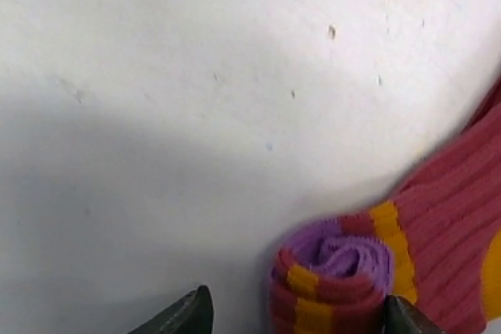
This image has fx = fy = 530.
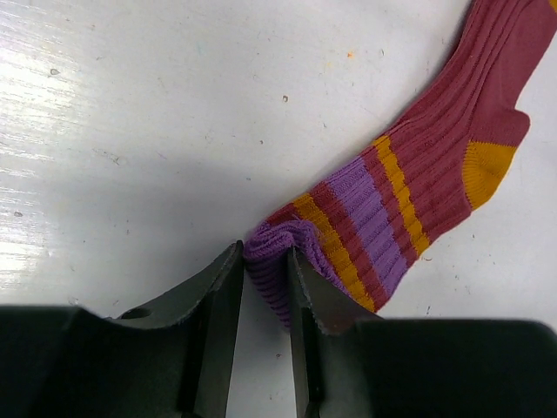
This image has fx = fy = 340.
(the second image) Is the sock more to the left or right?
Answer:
right
